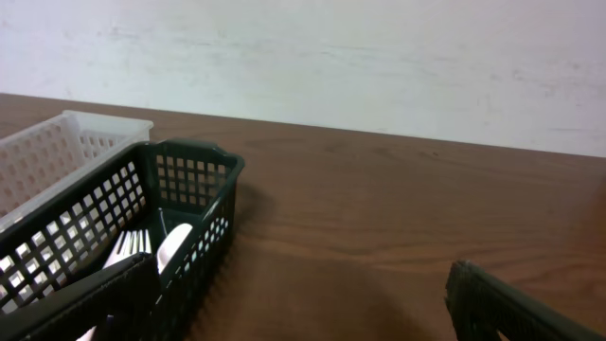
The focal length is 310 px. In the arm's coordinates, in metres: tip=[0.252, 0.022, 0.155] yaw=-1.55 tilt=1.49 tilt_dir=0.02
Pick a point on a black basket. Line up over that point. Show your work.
Black basket: at (189, 189)
Where the gripper would land: below the image
Error right in the image ~ -0.124 m
Error up in the image ~ 0.227 m
Image right, in the arm's axes = (cos(yaw), sin(yaw)) = (cos(-1.55), sin(-1.55)) = (0.021, -1.000)
Image up, in the arm's axes = (-sin(yaw), cos(yaw)) = (1.000, 0.021)
Move = error right * image right + error up * image up = -0.124 * (0.021, -1.000) + 0.227 * (1.000, 0.021) = (0.224, 0.129) m
New position = tip + move = (0.252, 0.022) + (0.224, 0.129) = (0.476, 0.151) m
Distance to move = sqrt(0.224**2 + 0.129**2) = 0.258 m
Lined up before the move (within 0.02 m)? 0.258 >= 0.02, so no
